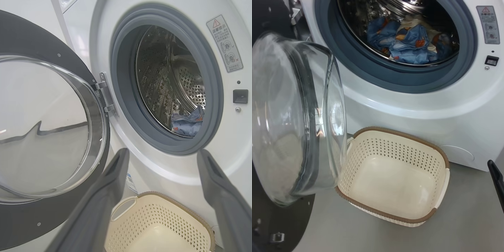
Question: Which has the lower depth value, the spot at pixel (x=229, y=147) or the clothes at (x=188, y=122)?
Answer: The spot at pixel (x=229, y=147).

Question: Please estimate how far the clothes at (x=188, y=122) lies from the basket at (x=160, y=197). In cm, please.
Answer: ~26.9 centimeters.

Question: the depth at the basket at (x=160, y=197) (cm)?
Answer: ~55.5 centimeters.

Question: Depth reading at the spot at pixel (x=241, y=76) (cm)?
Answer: ~23.8 centimeters.

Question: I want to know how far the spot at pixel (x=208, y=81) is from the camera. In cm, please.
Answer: ~28.4 centimeters.

